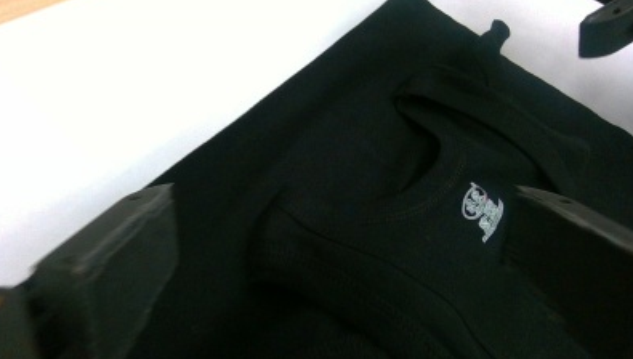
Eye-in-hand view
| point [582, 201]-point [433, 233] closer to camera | Point [433, 233]. |
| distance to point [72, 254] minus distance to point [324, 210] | -12.7 centimeters. |
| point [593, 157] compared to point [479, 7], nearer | Point [593, 157]. |
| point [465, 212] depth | 20.8 centimeters. |
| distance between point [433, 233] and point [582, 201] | 11.9 centimeters. |
